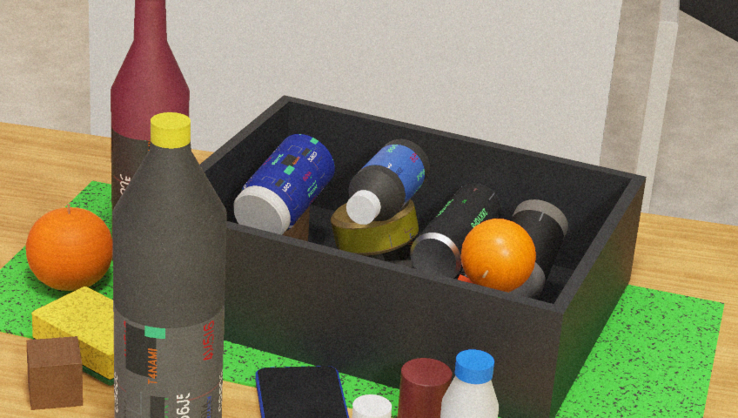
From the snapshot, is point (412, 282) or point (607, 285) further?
point (607, 285)

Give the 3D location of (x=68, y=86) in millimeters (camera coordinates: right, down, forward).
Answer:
(-721, -293, 3894)

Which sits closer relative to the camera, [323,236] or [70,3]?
[323,236]

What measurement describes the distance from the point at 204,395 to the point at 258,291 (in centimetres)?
20.7

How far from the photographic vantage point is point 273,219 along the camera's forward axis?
5.134ft

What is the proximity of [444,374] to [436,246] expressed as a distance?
20.8 centimetres

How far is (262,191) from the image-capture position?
156.0cm

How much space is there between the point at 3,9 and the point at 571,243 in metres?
2.950

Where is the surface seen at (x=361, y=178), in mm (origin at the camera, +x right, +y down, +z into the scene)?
(-7, -30, 1562)

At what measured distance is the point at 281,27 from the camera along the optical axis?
267.9cm

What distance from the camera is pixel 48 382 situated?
4.607 ft

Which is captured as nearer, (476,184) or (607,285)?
(607,285)

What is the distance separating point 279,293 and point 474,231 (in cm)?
18.7

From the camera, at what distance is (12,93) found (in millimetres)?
3838

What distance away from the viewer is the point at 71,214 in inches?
61.69

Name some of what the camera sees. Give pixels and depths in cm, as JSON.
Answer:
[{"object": "can", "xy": [453, 229], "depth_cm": 157.7}]

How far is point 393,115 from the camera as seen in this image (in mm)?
2711

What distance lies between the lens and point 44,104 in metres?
3.792
